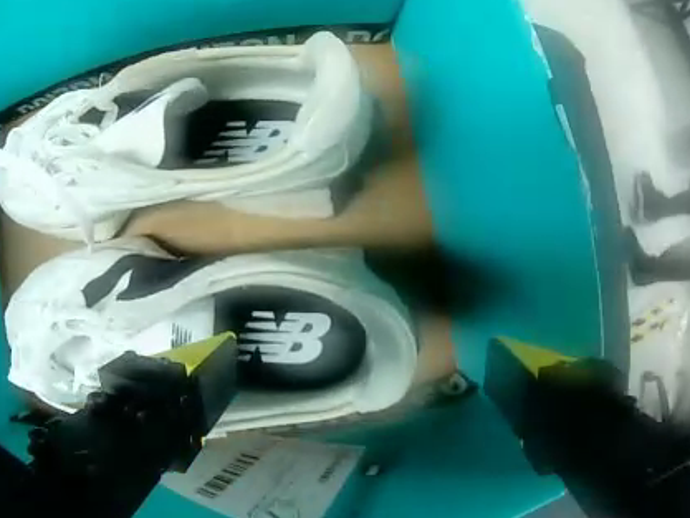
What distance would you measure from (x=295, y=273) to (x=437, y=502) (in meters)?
0.123

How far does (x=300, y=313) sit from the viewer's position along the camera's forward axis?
193mm

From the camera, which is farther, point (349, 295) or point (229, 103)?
point (229, 103)

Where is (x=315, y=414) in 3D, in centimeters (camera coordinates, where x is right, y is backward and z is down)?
(-1.5, -15.9, 7.6)

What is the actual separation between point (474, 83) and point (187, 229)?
7.96 inches

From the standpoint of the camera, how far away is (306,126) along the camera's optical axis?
0.428 feet

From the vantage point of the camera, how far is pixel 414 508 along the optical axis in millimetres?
124

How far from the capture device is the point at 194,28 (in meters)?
0.181

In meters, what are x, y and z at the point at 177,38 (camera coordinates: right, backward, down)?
(-0.120, -0.187, -0.146)

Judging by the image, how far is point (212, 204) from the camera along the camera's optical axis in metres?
0.228

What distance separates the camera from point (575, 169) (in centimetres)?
9.7

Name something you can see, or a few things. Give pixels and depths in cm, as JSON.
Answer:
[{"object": "paper tag", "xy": [265, 484], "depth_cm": 15.0}]

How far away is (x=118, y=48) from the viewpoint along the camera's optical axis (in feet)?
0.573

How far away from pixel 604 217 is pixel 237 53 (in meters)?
0.342

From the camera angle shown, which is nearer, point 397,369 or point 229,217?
point 397,369

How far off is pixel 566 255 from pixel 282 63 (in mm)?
156

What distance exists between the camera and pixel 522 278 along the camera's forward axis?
0.146 m

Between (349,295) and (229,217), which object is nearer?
(349,295)
